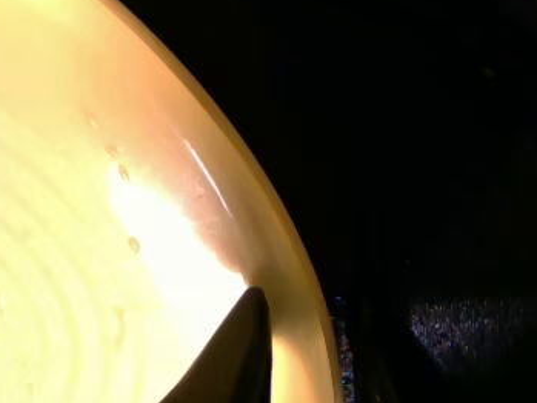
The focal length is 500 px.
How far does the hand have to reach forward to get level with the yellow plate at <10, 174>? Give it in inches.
~0.6 in

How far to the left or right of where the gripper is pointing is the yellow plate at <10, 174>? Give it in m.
left 0.057 m

